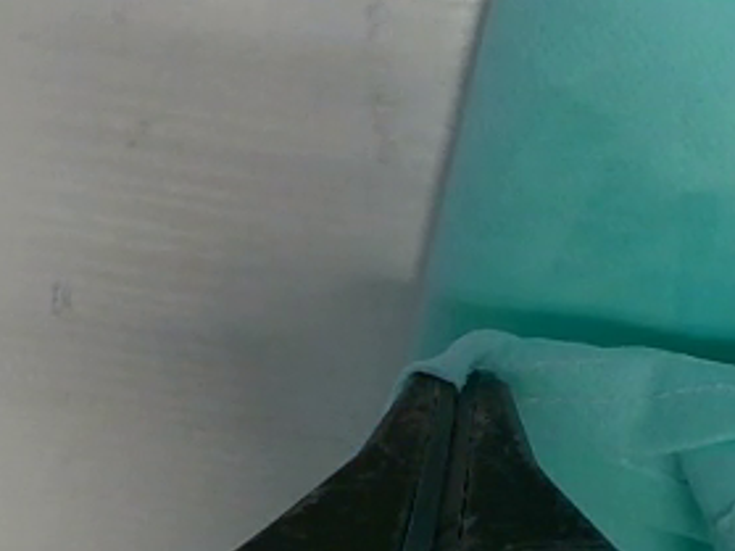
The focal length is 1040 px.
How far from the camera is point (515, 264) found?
0.186m

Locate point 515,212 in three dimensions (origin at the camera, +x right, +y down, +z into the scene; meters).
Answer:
(0.027, -0.011, 0.184)

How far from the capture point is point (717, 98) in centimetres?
17.4

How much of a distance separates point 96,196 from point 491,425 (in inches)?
3.74

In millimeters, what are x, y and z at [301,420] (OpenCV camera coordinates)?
(-12, 27, 198)

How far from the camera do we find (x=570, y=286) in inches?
7.33

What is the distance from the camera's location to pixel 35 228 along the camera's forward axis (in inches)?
7.39

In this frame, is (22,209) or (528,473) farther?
(22,209)

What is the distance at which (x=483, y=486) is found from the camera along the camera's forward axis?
0.100 metres

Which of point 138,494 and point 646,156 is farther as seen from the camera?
point 138,494

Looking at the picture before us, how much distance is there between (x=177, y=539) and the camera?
20.6cm

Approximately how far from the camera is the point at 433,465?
107 millimetres

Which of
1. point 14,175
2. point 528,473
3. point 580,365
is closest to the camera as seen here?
point 528,473

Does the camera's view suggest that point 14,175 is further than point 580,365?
Yes

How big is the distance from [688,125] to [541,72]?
0.028m

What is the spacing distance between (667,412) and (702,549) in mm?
34

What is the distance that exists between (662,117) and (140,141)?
9.0cm

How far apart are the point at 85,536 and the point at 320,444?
1.92 inches

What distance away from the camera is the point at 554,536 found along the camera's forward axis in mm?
86

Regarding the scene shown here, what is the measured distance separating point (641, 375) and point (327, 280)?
5.9 cm

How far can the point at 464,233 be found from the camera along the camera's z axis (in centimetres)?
18.6

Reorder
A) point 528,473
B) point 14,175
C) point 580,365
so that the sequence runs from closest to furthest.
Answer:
1. point 528,473
2. point 580,365
3. point 14,175

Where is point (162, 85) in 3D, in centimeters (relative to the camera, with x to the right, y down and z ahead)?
(-3.4, -3.2, 18.0)
